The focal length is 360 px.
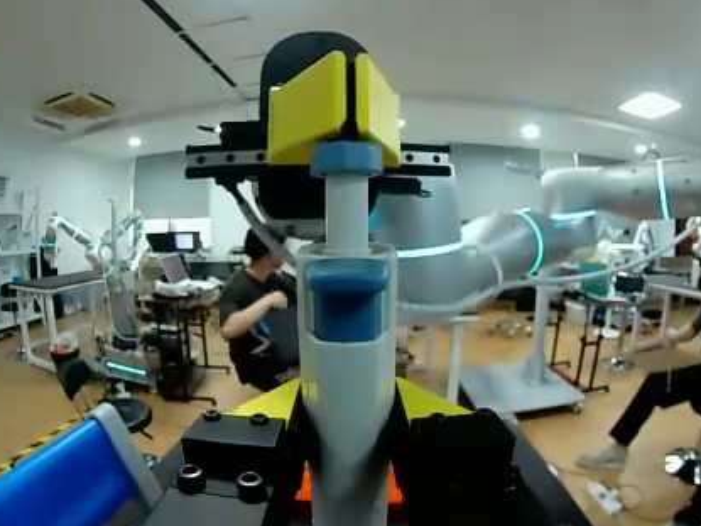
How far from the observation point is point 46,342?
8.354 feet

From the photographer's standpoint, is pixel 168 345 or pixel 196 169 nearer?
pixel 196 169

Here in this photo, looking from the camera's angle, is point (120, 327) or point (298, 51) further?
point (120, 327)

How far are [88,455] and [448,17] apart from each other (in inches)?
107.17

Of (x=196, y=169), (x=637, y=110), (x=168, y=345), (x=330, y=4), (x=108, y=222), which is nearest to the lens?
(x=196, y=169)

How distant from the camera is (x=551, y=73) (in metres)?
2.628

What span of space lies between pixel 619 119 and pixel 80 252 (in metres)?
7.681

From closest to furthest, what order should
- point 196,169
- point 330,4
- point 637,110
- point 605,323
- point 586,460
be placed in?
point 196,169 → point 586,460 → point 330,4 → point 637,110 → point 605,323

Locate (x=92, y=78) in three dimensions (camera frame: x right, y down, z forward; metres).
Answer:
(-2.374, -1.662, 2.329)

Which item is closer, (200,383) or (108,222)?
(200,383)

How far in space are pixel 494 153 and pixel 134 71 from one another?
509.0 cm

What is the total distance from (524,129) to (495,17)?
2674mm

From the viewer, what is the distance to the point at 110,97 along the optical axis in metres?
2.859

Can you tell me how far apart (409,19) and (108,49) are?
2315 millimetres

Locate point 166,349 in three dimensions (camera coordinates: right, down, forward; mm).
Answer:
(-1334, 641, 2322)

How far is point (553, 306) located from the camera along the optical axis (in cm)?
424.6

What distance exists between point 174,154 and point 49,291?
385.8 centimetres

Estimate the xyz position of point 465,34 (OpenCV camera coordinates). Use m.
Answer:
(0.878, -1.709, 2.211)

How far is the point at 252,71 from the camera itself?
2889 millimetres

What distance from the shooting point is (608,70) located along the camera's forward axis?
225.4 cm

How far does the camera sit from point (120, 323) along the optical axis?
7.777 ft

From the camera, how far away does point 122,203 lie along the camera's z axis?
5301 millimetres

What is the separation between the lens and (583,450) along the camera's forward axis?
1475 millimetres
